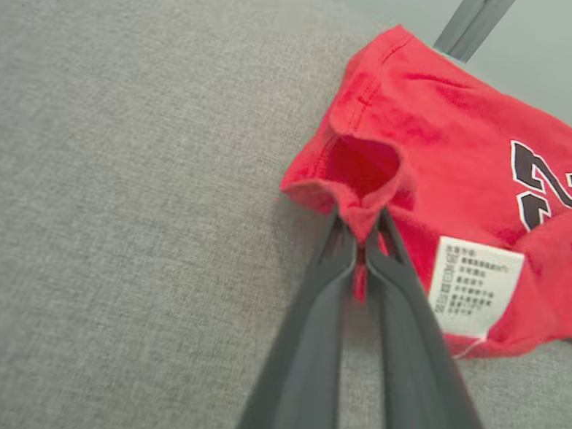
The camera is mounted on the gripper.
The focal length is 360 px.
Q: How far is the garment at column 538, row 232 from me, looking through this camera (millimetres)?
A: Somewhere near 187 mm.
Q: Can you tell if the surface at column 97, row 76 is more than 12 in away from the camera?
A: nope
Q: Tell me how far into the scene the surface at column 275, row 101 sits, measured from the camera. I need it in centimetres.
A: About 21.0 cm.
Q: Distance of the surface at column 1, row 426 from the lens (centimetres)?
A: I'd say 12.0 cm.
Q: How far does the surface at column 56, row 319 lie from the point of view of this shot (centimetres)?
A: It's roughly 13.5 cm from the lens.
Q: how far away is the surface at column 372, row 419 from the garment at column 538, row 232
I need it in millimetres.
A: About 142 mm.
